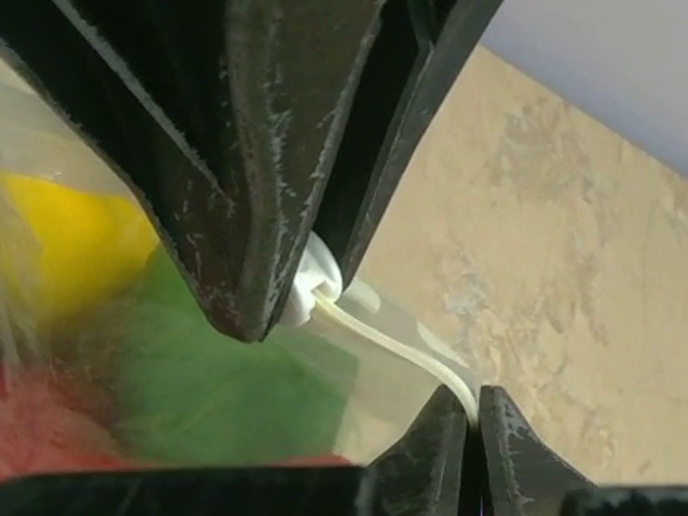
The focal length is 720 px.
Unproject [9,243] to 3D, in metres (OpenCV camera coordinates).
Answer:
(-0.114, -0.006, 0.275)

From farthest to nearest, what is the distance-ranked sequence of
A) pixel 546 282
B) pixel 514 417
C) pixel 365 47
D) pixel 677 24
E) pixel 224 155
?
pixel 677 24 > pixel 546 282 > pixel 514 417 > pixel 224 155 > pixel 365 47

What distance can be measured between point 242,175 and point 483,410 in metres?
0.059

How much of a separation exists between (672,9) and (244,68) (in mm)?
531

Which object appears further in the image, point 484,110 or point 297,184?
point 484,110

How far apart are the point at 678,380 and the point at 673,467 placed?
0.224ft

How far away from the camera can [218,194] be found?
98mm

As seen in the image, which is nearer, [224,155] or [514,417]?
[224,155]

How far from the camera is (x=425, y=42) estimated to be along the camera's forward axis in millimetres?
80

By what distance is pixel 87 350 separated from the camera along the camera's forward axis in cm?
26.8

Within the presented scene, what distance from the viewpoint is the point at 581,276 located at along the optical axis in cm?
49.6

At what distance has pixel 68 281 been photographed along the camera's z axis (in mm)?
273

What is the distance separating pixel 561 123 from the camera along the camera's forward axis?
1.820 ft

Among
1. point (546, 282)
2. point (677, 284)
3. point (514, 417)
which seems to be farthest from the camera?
point (677, 284)

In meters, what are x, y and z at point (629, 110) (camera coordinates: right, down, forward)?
(0.246, -0.128, 0.588)

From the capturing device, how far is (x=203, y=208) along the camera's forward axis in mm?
105

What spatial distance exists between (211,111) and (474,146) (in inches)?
16.75

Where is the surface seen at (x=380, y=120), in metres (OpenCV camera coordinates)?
(0.005, -0.017, 0.091)

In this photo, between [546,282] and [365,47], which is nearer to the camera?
[365,47]

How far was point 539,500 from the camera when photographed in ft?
0.260

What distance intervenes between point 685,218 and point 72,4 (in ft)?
1.998

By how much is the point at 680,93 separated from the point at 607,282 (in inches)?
7.46

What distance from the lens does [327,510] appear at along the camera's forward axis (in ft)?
0.113
